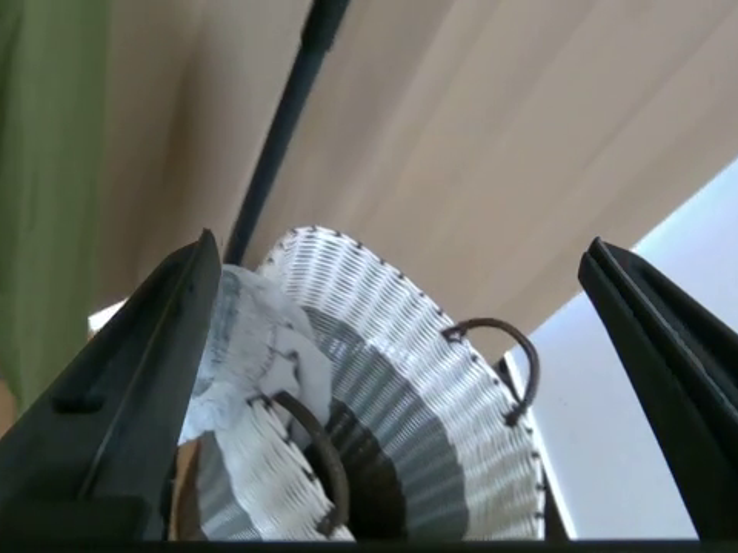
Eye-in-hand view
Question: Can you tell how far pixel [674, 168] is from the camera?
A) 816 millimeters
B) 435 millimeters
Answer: A

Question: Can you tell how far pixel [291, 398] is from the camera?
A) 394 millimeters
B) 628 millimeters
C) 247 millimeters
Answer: A

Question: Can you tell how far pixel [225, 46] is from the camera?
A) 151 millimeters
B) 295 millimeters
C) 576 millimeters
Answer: C

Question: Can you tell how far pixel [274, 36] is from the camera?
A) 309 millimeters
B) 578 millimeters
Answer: B

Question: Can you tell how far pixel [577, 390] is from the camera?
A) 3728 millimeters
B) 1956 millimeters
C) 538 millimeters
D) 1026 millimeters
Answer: D

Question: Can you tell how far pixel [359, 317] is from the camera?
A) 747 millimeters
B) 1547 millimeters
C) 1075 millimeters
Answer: A

